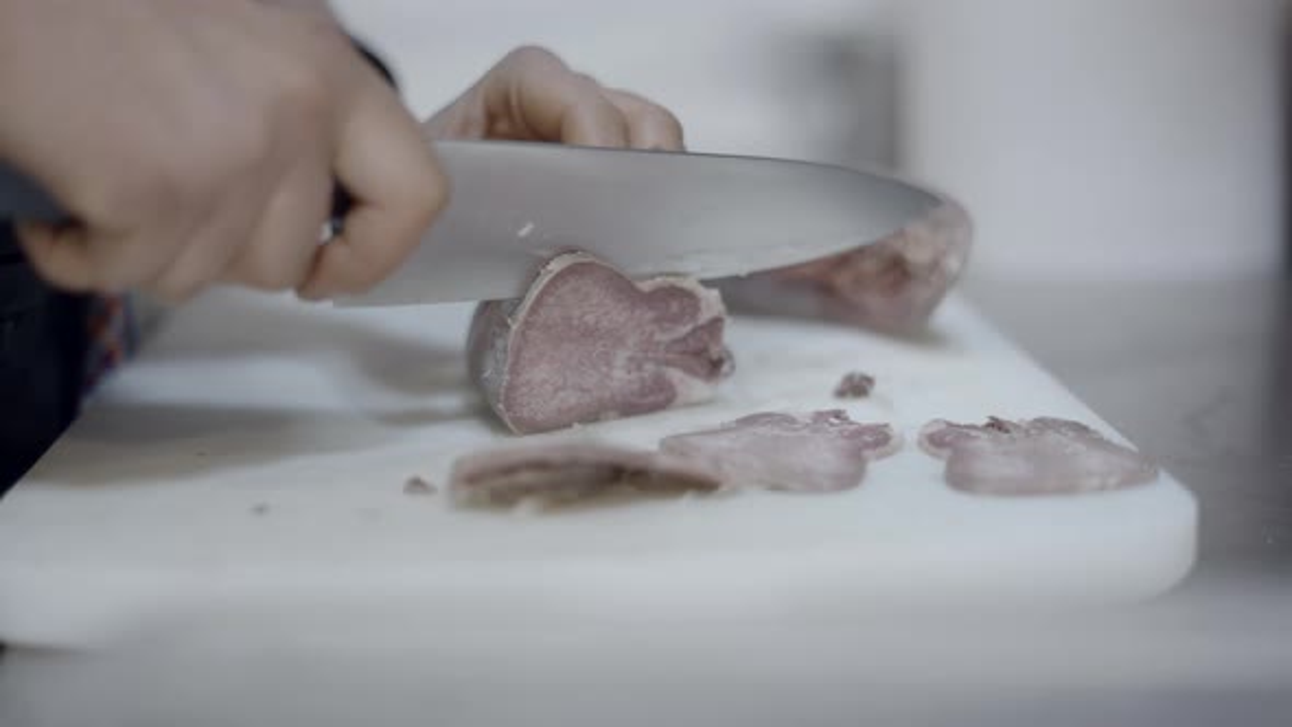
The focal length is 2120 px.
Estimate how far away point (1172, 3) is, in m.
0.992
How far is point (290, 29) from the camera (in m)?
0.592
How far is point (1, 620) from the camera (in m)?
0.570
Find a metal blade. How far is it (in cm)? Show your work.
Position in the image: (636, 217)
Edge pixels: (338, 301), (938, 200)
Span in the image = √((938 − 338)² + (301 − 200)²) = 608 px
Actual span ≈ 20.0 cm
Distance from the camera = focal length × actual span / span in the image = 2120 × 20.0 / 608 = 69.7 cm
